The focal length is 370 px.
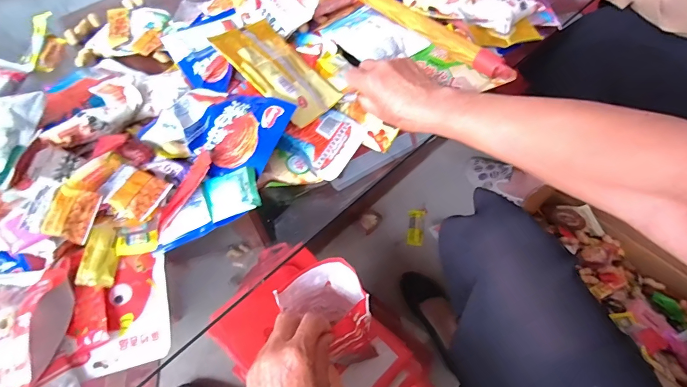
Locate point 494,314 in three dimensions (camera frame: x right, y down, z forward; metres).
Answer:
(0.165, 0.132, 0.405)

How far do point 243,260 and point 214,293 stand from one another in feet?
0.322

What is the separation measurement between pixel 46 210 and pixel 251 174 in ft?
0.635

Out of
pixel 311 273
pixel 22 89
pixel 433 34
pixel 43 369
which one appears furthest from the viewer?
pixel 22 89

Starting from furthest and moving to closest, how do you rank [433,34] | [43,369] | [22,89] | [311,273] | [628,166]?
[22,89], [433,34], [311,273], [43,369], [628,166]

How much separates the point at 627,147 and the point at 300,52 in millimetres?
412

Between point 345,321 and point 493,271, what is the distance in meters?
0.173

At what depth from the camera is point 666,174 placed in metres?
0.237

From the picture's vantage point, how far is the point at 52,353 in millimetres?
349

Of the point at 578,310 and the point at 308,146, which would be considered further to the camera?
the point at 308,146

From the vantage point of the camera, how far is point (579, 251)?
2.538ft

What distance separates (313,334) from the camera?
0.350 metres

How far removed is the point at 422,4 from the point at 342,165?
29.5cm

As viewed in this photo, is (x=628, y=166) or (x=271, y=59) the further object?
(x=271, y=59)

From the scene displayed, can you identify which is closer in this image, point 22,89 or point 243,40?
point 243,40

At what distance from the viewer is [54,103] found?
501 mm

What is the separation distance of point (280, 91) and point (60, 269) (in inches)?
12.05

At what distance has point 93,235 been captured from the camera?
0.396 meters

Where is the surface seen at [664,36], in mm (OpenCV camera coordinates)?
(466, -228, 536)

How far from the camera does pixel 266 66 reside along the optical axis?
460mm

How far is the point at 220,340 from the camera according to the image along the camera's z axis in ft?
1.923

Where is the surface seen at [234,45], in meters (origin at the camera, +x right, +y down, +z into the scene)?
(-0.134, -0.182, 0.462)

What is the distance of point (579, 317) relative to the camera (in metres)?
0.365
